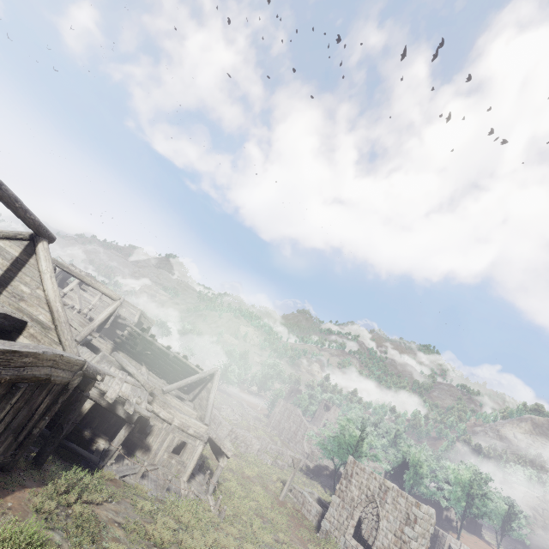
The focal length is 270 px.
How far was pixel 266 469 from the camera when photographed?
2692 cm

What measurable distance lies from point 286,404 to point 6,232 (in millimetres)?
55722

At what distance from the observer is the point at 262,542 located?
1479 cm

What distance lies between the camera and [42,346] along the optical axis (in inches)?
290

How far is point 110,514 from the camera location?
9.54 meters

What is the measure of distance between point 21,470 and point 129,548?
431cm

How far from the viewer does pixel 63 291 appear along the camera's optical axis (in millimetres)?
25875

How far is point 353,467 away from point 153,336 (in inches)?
739

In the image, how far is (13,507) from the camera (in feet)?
22.3

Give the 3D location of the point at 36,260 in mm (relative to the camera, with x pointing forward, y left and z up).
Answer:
(10055, 8719, 518)

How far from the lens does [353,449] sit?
34.1 m

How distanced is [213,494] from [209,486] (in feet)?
2.88

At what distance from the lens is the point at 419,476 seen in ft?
134

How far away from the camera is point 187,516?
12.0 m

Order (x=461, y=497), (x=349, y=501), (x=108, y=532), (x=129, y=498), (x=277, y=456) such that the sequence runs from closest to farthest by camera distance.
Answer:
(x=108, y=532) → (x=129, y=498) → (x=349, y=501) → (x=277, y=456) → (x=461, y=497)

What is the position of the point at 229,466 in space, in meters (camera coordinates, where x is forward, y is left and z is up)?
(24.66, 4.05, -17.22)

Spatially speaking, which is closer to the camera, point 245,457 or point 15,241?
point 15,241

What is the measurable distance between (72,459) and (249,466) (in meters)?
19.0

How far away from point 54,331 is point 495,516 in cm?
6531

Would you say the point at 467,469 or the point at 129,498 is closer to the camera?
the point at 129,498

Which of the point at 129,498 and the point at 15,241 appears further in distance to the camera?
the point at 129,498

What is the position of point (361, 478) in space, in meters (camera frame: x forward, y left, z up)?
(20.72, -6.57, -15.38)

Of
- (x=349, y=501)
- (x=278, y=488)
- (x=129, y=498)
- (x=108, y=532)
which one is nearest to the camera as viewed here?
(x=108, y=532)
